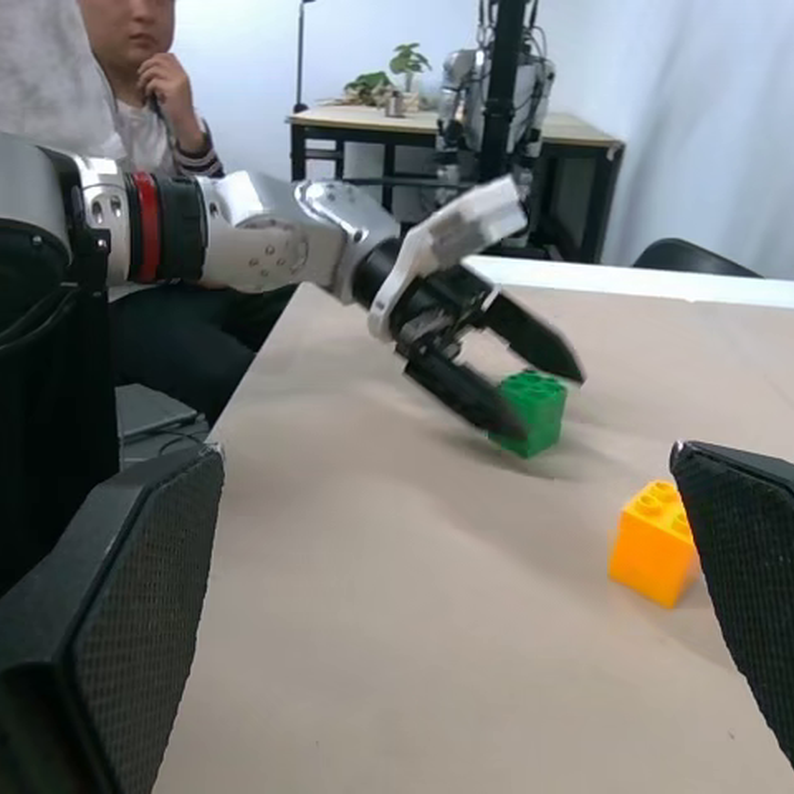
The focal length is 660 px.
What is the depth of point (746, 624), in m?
0.083
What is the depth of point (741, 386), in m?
0.484
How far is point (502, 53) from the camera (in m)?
1.280
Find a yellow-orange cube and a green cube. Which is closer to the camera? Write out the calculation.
Yellow-orange cube: pixel (654, 561), depth ≈ 26.7 cm
Green cube: pixel (536, 396), depth ≈ 36.0 cm
Compare the depths: 26.7 < 36.0
Answer: yellow-orange cube
